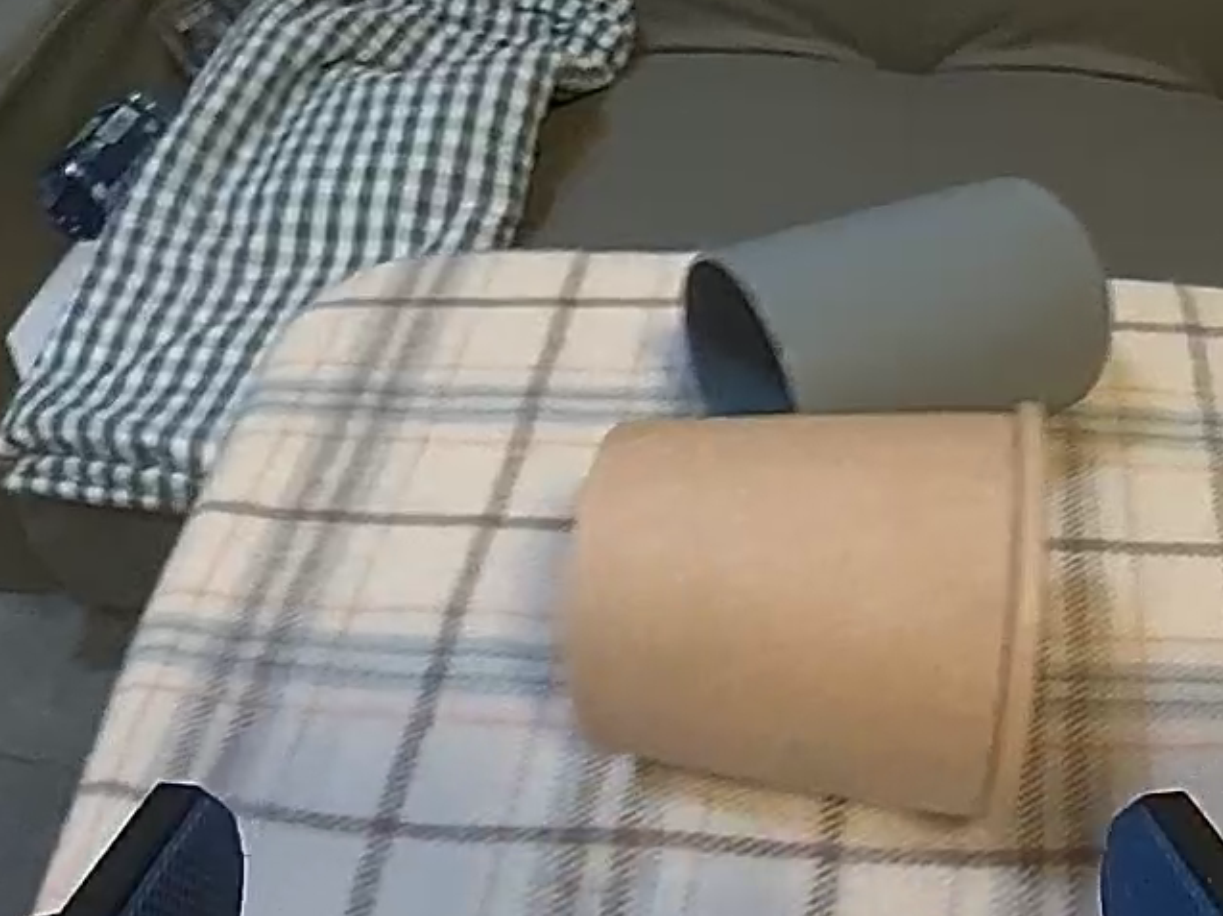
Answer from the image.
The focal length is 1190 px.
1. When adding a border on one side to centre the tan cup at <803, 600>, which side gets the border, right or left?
right
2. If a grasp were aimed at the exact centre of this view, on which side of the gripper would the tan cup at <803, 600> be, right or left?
right
